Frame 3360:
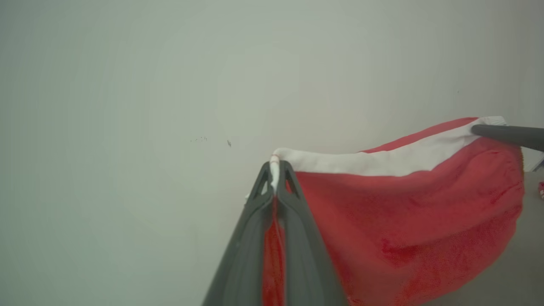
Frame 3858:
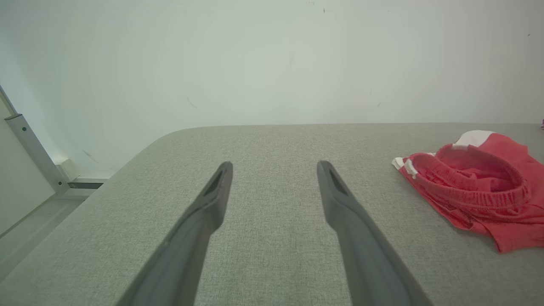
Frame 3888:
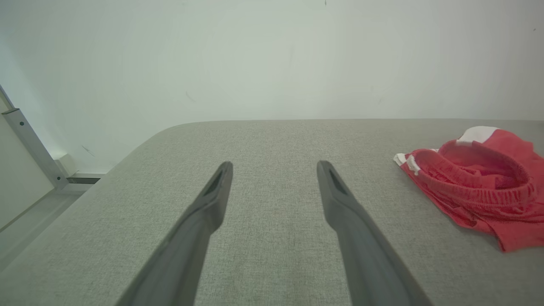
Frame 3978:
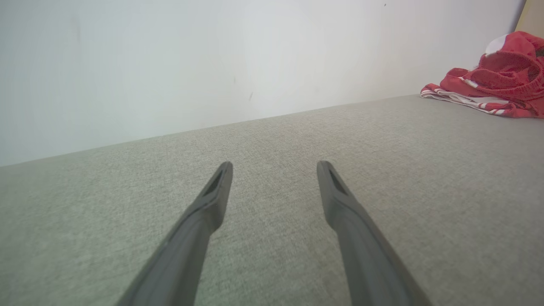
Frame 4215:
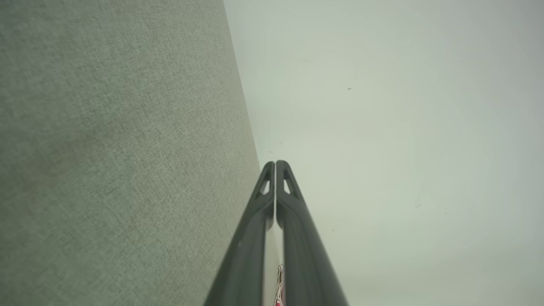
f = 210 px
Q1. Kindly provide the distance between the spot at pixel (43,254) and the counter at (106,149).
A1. Around 7.3cm

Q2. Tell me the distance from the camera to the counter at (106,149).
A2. Around 14.6cm

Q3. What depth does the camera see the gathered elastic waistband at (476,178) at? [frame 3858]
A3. Around 22.9cm

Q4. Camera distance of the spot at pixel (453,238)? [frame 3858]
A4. Around 21.1cm

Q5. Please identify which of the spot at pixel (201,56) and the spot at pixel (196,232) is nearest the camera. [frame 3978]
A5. The spot at pixel (196,232)

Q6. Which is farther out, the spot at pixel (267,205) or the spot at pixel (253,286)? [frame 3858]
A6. The spot at pixel (267,205)

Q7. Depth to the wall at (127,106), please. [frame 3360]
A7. Around 26.6cm

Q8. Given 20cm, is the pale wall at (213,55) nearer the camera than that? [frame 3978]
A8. Nope

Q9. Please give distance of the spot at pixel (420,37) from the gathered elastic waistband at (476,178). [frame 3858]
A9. Around 50.7cm

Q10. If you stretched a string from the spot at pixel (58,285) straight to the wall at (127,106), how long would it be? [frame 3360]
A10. Around 24.6cm

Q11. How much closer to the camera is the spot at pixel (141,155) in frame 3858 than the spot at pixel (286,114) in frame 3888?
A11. 24.6cm

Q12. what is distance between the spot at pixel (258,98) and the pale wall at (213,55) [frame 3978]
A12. Around 14.0cm

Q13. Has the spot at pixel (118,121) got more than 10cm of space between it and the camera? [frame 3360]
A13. Yep

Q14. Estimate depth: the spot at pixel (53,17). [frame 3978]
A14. Around 28.4cm

